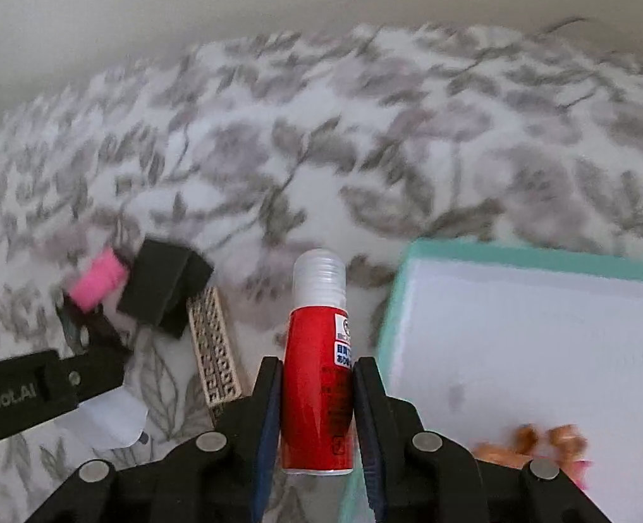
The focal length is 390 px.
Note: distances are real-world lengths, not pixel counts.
the spot at (292, 125) → the spot at (394, 264) length: 0.14 m
farther target (the spot at (292, 125), the spot at (528, 205)): the spot at (292, 125)
camera distance difference the spot at (11, 116) vs the spot at (449, 199): 0.33 m
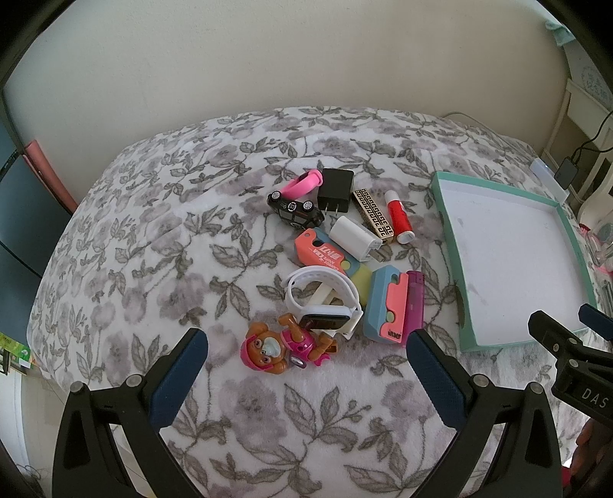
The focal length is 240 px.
the spot at (260, 325) → the spot at (244, 287) length: 0.06 m
farther target (the spot at (244, 287), the spot at (284, 86)): the spot at (284, 86)
camera distance difference the spot at (376, 241) vs the spot at (277, 360): 0.04 m
